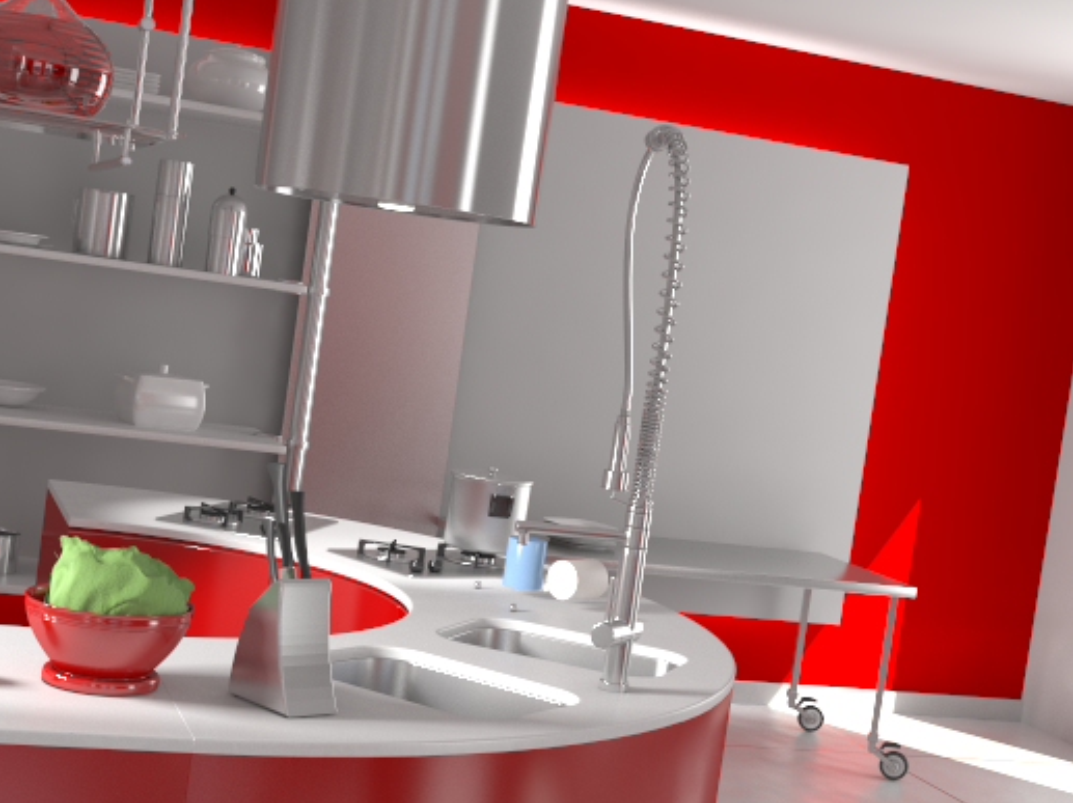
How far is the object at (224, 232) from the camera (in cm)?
579.1
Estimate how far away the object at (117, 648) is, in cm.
253.1
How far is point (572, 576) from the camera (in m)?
3.67
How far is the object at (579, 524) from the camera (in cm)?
630.2
